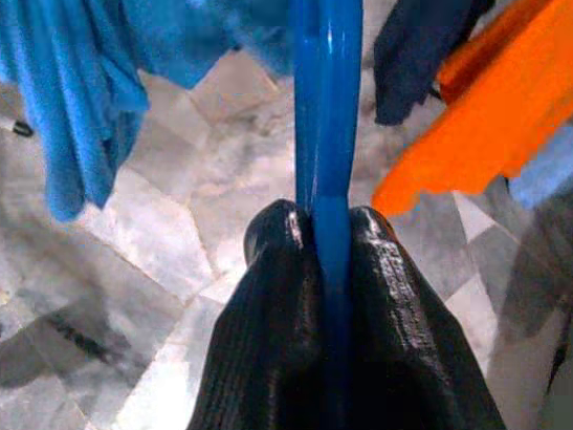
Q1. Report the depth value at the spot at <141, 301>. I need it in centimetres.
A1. 74.1 cm

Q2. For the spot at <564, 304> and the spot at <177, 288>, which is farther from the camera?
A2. the spot at <564, 304>

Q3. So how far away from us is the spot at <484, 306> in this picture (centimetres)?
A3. 87.7 cm

